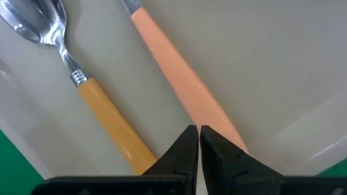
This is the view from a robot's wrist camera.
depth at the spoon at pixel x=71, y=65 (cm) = 15.1
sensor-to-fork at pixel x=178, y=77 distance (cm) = 12.9
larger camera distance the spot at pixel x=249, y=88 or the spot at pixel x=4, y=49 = spot at pixel x=4, y=49
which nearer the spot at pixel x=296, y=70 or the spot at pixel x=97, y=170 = spot at pixel x=296, y=70
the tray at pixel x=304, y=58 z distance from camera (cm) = 12.3
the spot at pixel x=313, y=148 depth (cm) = 13.3
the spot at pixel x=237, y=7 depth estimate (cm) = 12.5
